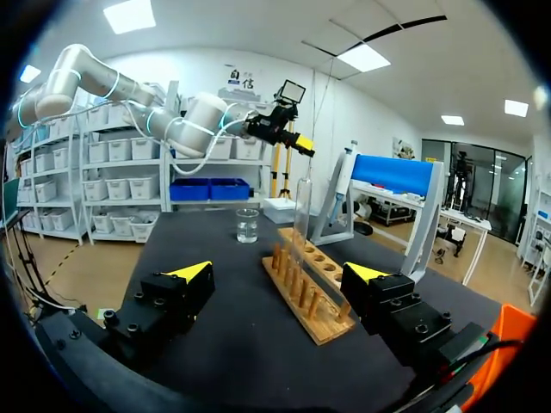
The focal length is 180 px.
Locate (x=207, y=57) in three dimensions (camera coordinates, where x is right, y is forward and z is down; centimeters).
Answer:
(-100.6, 178.7, -200.1)

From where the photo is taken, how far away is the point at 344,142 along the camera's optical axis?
3.013m

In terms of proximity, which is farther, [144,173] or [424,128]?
[424,128]

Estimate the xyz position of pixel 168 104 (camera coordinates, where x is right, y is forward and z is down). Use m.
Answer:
(-1.115, 1.385, -0.968)

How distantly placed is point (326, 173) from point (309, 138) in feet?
2.211

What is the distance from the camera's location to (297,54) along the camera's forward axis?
2.045 m

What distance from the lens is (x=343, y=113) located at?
2.884 metres

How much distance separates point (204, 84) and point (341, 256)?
8.263 feet

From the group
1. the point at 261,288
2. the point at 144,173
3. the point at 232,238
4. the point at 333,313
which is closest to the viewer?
the point at 333,313

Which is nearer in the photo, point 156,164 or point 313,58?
point 156,164

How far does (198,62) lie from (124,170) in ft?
5.759

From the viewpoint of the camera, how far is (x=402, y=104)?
9.800 ft

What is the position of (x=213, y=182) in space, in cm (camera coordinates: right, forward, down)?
(-82.6, 218.8, -22.8)

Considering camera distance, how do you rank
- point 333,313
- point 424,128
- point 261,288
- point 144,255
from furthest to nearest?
point 424,128 > point 144,255 > point 261,288 > point 333,313

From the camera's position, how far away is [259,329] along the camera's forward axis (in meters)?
0.217

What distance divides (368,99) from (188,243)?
4082 mm

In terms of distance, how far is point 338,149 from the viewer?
299.2 centimetres

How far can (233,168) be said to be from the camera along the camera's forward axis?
237.9 centimetres

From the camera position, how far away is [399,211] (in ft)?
9.758

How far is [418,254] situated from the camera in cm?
24.5

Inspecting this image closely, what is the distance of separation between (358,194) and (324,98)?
6.090 ft

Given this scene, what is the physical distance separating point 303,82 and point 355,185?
71.98 inches

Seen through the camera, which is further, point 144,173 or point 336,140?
point 336,140
